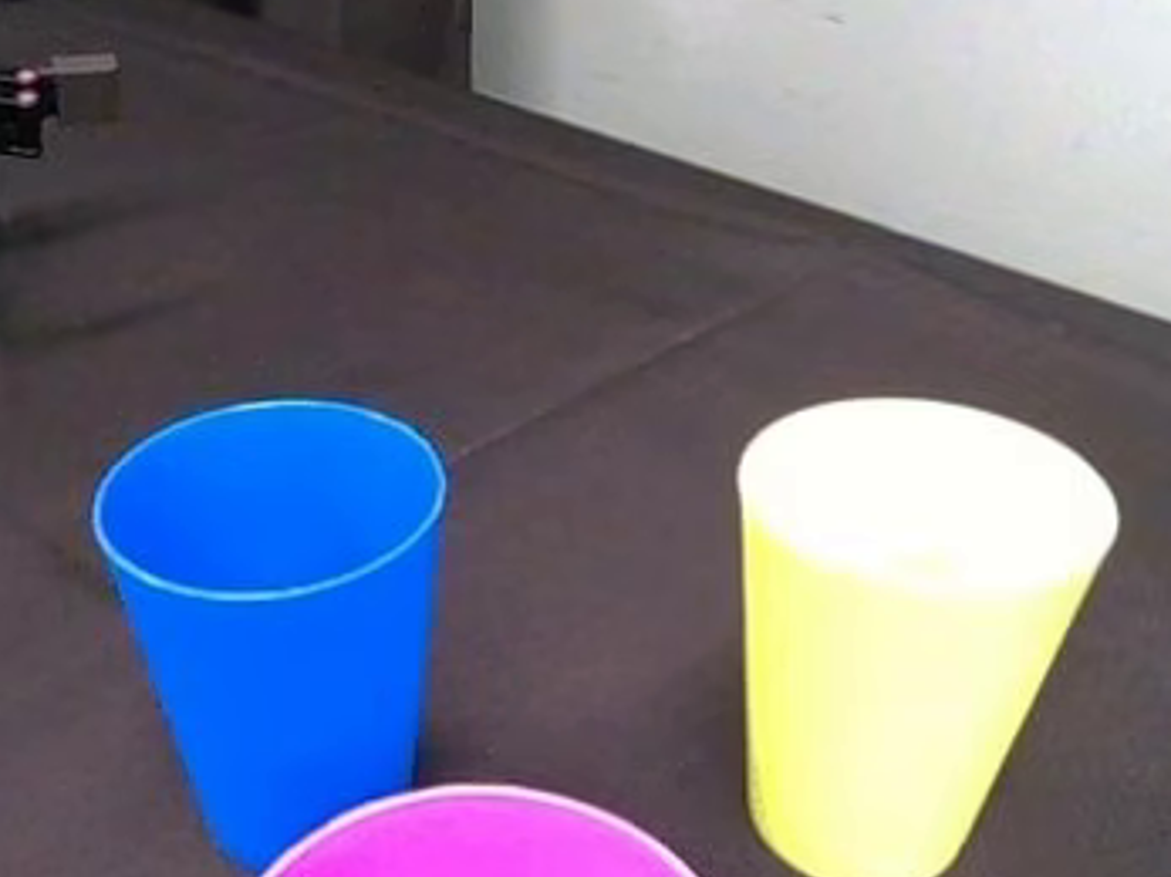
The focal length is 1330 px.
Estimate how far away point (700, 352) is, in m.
0.45
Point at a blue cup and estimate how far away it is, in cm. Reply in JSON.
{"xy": [264, 531], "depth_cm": 27.7}
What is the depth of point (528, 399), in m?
0.42
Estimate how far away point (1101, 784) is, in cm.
28.8
